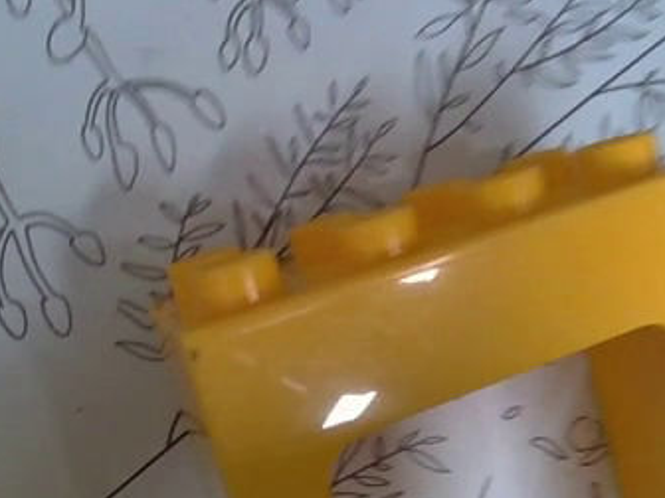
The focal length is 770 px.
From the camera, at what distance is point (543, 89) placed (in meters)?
0.119

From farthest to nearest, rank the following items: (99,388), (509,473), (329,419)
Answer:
(509,473) → (99,388) → (329,419)

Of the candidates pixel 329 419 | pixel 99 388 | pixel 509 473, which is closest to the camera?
pixel 329 419

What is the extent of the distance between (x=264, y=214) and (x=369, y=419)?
0.037m

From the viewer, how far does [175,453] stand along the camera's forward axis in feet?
0.332

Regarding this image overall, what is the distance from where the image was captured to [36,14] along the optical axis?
0.095 m

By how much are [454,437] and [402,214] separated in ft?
0.153

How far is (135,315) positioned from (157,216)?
0.013 meters

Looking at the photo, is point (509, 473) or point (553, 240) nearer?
point (553, 240)

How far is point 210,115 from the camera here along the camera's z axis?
102 millimetres

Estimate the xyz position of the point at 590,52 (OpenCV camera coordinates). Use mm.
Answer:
(39, -29, 121)

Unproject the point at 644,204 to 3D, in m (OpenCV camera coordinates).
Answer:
(0.033, -0.005, 0.085)

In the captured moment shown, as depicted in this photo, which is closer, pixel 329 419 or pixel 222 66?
pixel 329 419

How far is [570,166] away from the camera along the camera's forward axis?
9.2 cm

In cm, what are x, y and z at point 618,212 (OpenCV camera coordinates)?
(3.0, -0.4, 8.5)

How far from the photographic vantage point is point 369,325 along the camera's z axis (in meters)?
0.077

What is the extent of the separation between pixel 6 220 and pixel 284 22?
44 millimetres

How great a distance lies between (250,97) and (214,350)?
4.3cm

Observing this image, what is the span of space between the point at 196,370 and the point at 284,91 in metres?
0.047

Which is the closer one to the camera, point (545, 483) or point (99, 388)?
point (99, 388)

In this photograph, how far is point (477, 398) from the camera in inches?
4.57

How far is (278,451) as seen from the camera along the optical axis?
75mm

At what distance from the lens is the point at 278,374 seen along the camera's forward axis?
0.075 meters
